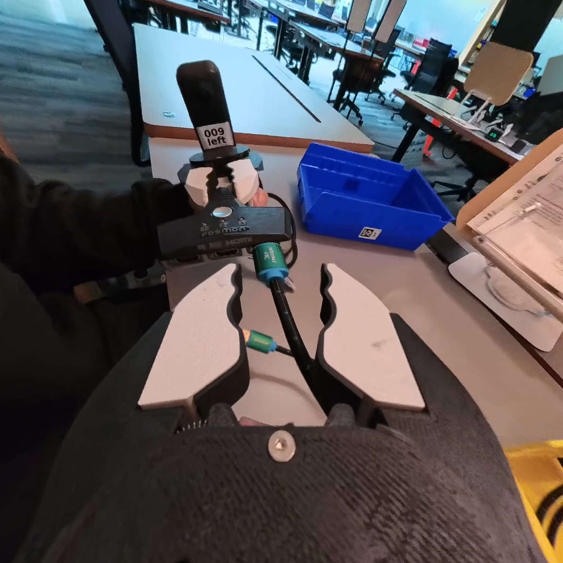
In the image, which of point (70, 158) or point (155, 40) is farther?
point (70, 158)

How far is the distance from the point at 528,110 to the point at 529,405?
7.450 ft

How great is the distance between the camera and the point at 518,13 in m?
1.249

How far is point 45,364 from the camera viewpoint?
22.2 cm

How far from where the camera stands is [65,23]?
3414 mm

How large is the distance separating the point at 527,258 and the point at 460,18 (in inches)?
269.12

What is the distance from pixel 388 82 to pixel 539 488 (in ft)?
22.106

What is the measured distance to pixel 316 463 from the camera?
47 mm

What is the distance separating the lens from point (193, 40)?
126.8 centimetres

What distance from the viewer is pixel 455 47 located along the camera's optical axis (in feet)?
14.559

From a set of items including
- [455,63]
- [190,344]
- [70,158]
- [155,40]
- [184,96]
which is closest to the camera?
[190,344]

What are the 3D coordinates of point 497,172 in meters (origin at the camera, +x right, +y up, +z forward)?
(1.398, 0.708, 1.531)

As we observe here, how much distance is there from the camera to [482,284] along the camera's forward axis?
52.3cm

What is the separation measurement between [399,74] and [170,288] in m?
6.510

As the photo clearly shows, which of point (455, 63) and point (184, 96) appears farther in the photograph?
point (455, 63)

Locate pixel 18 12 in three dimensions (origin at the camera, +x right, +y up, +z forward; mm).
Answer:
(-3593, 3685, 3232)

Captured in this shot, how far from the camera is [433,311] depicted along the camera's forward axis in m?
0.444

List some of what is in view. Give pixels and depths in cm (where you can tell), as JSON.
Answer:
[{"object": "blue plastic bin", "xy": [365, 213], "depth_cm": 45.5}, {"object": "grey table", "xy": [381, 289]}, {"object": "blue collar", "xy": [273, 276], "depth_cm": 13.6}, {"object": "black plastic HDMI switch box", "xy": [222, 228], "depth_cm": 16.2}, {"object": "black round cable", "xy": [289, 320]}]
